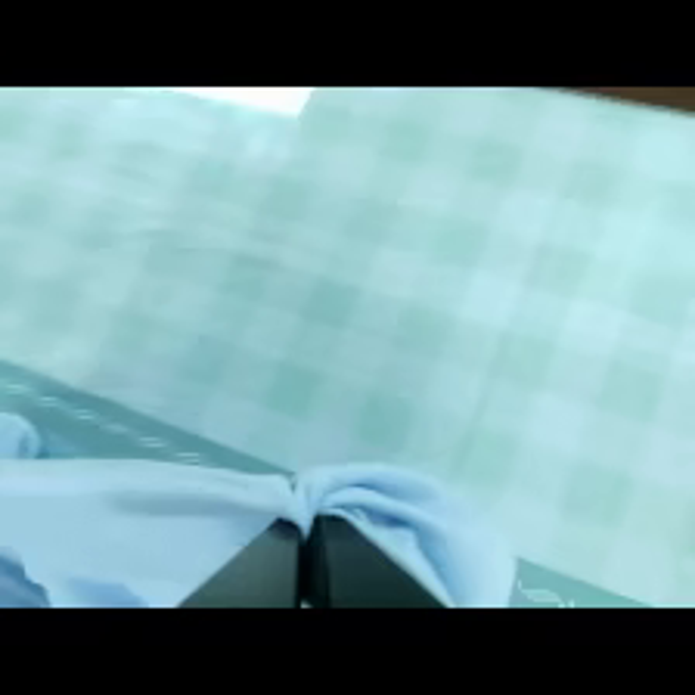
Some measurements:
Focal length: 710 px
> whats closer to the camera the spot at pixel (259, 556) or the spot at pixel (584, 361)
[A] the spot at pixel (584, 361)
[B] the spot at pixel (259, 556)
[B] the spot at pixel (259, 556)
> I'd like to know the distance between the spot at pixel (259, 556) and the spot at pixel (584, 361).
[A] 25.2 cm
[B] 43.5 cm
[B] 43.5 cm
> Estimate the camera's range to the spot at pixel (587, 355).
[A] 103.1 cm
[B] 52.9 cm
[B] 52.9 cm
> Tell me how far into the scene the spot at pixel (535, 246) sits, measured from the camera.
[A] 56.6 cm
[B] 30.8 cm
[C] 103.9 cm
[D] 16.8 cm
[A] 56.6 cm
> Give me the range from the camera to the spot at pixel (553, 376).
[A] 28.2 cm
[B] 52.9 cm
[B] 52.9 cm
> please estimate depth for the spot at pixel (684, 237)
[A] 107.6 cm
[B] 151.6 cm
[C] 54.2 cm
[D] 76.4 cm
[C] 54.2 cm
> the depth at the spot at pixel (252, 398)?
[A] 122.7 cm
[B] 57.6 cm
[B] 57.6 cm
